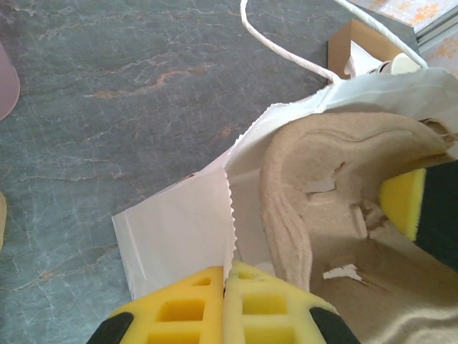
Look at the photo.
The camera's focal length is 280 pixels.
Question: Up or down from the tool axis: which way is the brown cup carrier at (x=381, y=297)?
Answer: down

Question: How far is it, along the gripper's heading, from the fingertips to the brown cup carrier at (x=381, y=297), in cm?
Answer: 3.0 cm

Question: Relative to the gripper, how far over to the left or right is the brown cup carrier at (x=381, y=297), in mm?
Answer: right by 76 mm

